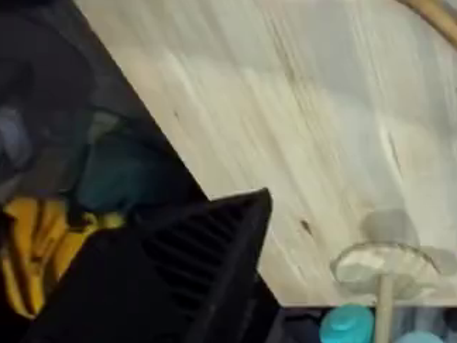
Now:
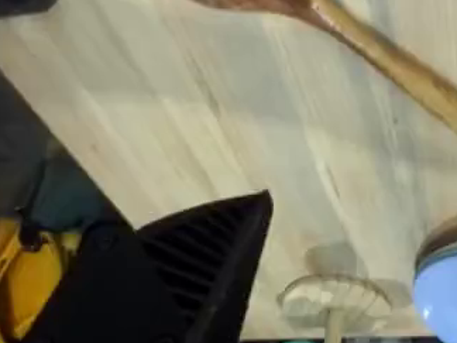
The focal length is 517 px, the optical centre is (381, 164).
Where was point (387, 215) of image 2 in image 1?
[442, 183]
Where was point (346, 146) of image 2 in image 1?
[409, 114]
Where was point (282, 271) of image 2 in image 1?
[337, 238]
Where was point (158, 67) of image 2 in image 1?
[244, 38]
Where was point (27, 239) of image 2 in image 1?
[72, 220]
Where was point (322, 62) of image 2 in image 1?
[394, 34]
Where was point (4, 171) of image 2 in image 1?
[50, 155]
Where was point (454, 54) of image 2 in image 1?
out of view
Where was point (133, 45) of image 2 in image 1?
[223, 18]
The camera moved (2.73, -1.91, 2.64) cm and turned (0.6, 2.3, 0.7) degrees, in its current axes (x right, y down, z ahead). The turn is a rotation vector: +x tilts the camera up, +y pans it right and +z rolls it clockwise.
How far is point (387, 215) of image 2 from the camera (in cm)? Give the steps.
Same point in image 1: (442, 183)
Lens distortion: small
With the camera's turn undone = (442, 183) rotated by (-0.6, -2.3, -0.7) degrees = (421, 188)
Parallax in x = 421 − 387 = 34 px
Pixels from centre = 421 − 381 = 40 px
Depth = (focal length × move right − pixels from centre × move ahead) / parallax = (517 × 2.73 − 40 × 2.64) / 34 = (1411.41 − 105.6) / 34 = 1305.81 / 34 = 38.4 cm
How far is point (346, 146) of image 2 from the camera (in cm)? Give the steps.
Same point in image 1: (409, 114)
Lens distortion: small
With the camera's turn undone = (409, 114) rotated by (-0.6, -2.3, -0.7) degrees = (388, 119)
Parallax in x = 388 − 346 = 42 px
Pixels from centre = 388 − 381 = 7 px
Depth = (focal length × move right − pixels from centre × move ahead) / parallax = (517 × 2.73 − 7 × 2.64) / 42 = (1411.41 − 18.48) / 42 = 1392.93 / 42 = 33.2 cm
